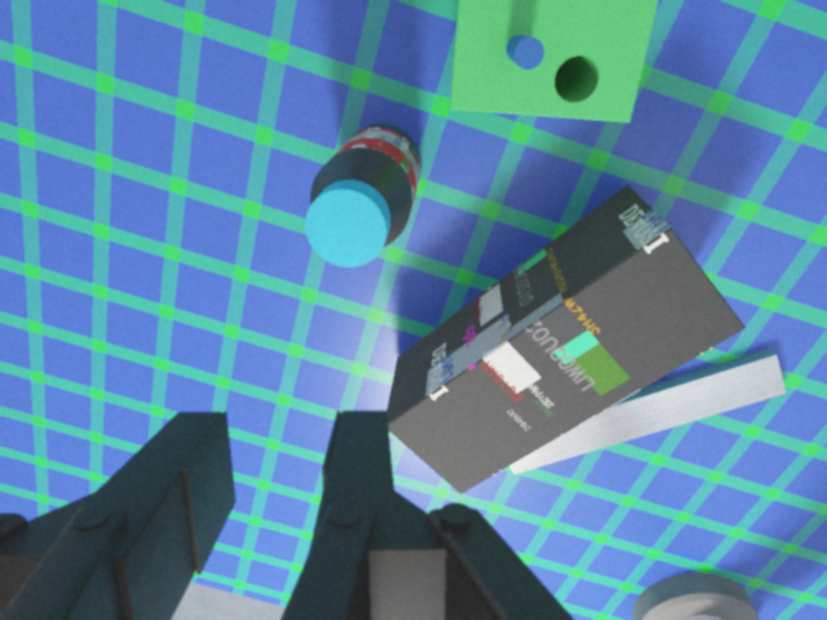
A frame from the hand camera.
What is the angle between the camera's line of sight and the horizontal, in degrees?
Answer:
62 deg
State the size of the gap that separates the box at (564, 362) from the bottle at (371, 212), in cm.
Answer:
7.2 centimetres
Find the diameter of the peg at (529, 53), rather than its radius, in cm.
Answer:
0.9 centimetres
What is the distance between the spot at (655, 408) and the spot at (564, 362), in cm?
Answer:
12.0 centimetres
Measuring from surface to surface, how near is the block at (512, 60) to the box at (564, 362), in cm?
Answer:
5.0 centimetres
